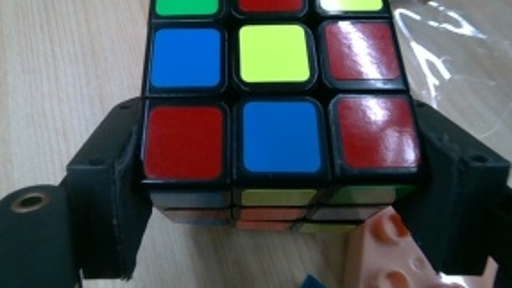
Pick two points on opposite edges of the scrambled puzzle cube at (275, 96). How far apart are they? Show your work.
Actual size ~ 5.4 cm
Endpoints: (143, 98), (409, 94)
Size in pixels = sqrt((409 - 143)**2 + (98 - 94)**2) = 266 px
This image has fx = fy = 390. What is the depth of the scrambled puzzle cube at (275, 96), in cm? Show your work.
Distance = focal length * actual size / size in pixels = 390 * 5.4 / 266 = 7.9 cm
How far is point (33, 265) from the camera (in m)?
0.050
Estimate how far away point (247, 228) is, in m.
0.123
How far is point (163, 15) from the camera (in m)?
0.089
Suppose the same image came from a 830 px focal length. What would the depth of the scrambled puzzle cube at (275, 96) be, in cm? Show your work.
Distance = focal length * actual size / size in pixels = 830 * 5.4 / 266 = 16.8 cm
